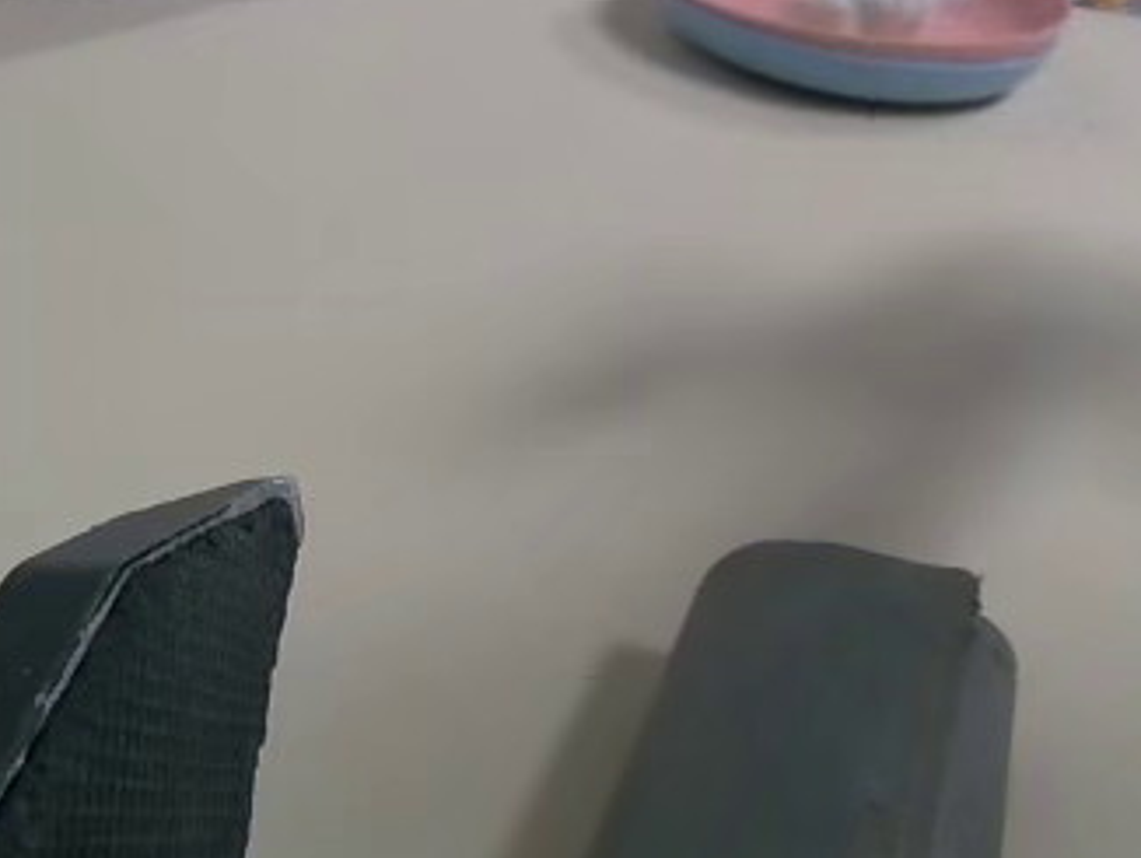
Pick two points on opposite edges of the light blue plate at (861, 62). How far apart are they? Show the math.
Physical span ≈ 14.7 cm
Endpoints: (673, 26), (1010, 91)
Apparent span = sqrt((1010 - 673)^2 + (91 - 26)^2) = 343 px
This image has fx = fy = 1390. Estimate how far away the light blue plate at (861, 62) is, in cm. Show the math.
Depth = focal length * physical span / apparent span = 1390 * 14.7 / 343 = 59.6 cm
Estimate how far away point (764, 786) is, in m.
0.210
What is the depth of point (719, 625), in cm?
24.4
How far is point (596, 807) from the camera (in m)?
0.225
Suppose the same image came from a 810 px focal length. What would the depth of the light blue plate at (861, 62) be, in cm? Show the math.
Depth = focal length * physical span / apparent span = 810 * 14.7 / 343 = 34.7 cm
